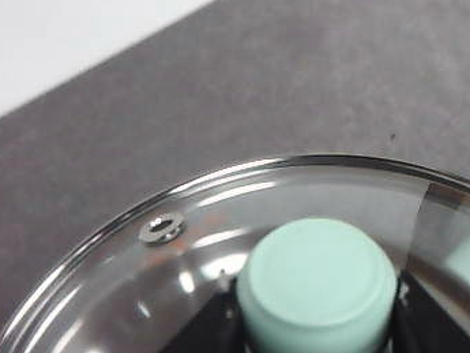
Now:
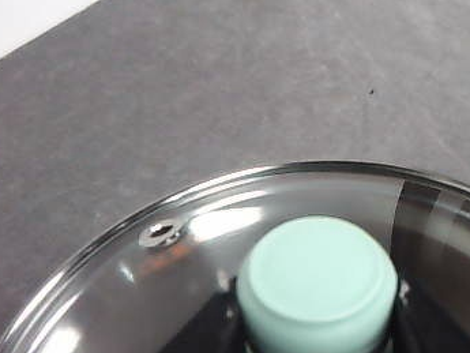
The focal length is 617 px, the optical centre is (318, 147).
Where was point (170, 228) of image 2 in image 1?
moved
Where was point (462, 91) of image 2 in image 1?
out of view
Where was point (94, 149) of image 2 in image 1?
[137, 173]
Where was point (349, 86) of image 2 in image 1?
[372, 130]
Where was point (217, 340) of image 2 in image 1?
on the gripper
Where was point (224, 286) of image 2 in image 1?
moved
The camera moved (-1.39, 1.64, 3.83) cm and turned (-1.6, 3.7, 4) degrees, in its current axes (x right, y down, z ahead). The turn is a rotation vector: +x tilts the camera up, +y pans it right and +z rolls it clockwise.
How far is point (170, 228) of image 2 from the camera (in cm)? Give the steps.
In image 1: it moved, so can't triangulate
Depth: about 16.9 cm
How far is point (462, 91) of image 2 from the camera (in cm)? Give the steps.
In image 1: out of view, so can't triangulate
Depth: about 46.3 cm
